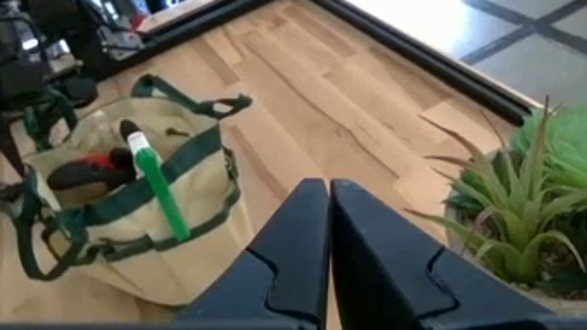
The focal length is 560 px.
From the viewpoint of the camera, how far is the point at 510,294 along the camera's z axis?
0.07m

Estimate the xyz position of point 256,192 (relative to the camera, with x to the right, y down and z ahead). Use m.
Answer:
(-0.040, 0.028, 0.602)

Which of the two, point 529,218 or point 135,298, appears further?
point 135,298

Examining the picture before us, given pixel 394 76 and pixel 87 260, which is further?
pixel 394 76

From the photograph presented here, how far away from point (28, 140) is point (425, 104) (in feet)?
1.75

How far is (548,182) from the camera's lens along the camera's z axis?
29.5cm

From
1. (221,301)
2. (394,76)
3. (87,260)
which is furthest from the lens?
(394,76)

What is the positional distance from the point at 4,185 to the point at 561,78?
1.74 m

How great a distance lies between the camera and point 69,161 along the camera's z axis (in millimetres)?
495

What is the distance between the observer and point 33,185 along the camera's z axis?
0.47 meters

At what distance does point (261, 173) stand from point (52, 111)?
25.4 cm

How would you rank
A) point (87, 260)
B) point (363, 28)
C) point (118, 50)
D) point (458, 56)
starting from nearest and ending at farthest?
point (87, 260), point (363, 28), point (118, 50), point (458, 56)

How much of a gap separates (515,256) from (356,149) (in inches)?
12.64

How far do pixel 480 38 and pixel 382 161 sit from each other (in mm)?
1777

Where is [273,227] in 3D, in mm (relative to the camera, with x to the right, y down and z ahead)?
(-3, 9, 84)

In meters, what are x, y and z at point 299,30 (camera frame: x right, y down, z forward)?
(0.009, -0.209, 0.855)

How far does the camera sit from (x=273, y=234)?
3.24 inches

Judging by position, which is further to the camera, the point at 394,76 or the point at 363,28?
the point at 363,28

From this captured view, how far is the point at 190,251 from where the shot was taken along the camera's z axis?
434 millimetres

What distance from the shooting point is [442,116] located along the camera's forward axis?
60.9 centimetres

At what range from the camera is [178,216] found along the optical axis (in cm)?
41.6

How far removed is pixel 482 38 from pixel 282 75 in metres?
1.63

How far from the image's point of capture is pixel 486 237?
308 millimetres
